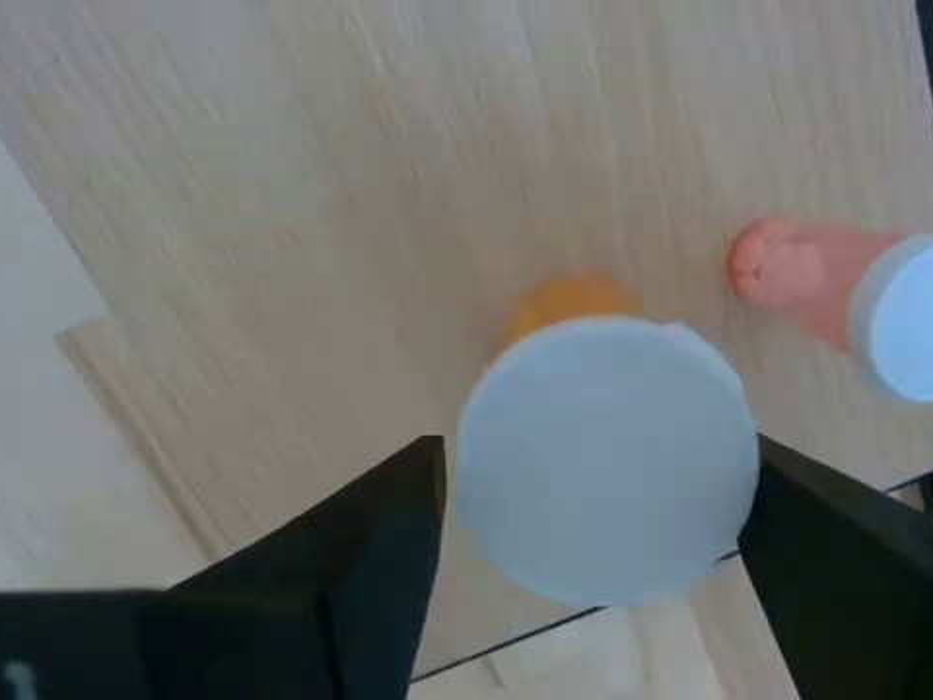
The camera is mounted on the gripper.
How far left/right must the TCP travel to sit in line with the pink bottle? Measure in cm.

5.1 right

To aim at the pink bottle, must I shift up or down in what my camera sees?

up

